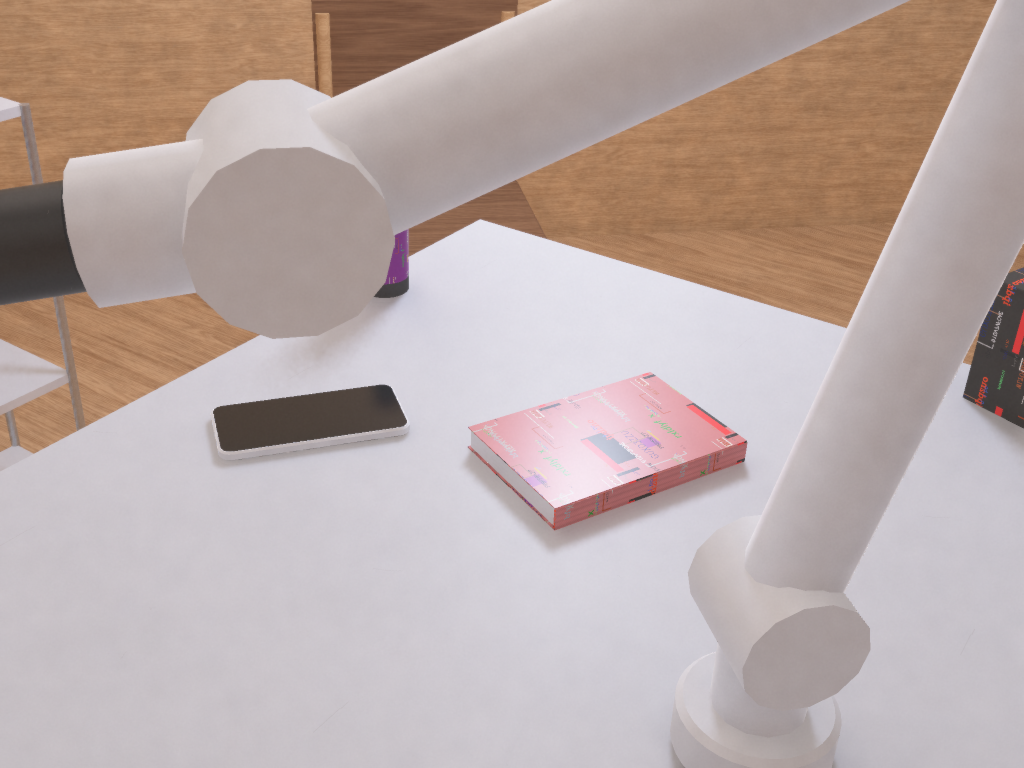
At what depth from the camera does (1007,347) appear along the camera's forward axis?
0.992 metres

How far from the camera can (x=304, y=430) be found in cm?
94.8

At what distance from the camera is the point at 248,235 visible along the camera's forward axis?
15.68 inches

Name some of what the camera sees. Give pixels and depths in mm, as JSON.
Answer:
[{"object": "phone", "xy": [307, 422], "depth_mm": 958}]

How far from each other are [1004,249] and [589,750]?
357 millimetres

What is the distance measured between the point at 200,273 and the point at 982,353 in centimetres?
79.3

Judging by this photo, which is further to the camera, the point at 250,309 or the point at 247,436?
the point at 247,436

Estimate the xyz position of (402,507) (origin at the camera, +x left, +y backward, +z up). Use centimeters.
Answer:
(8.0, -87.8, -9.1)

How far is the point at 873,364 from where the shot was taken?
21.75 inches

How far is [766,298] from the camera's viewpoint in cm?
321.4

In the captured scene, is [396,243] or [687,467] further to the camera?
[396,243]

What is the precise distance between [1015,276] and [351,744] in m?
0.663

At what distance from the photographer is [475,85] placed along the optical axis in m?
0.415

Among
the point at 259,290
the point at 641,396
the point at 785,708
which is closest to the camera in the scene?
the point at 259,290

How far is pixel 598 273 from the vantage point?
1.239m

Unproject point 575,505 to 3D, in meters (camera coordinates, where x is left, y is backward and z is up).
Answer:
(-0.046, -0.860, -0.087)

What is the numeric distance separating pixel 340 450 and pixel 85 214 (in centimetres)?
54.6

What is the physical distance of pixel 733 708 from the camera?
0.650m
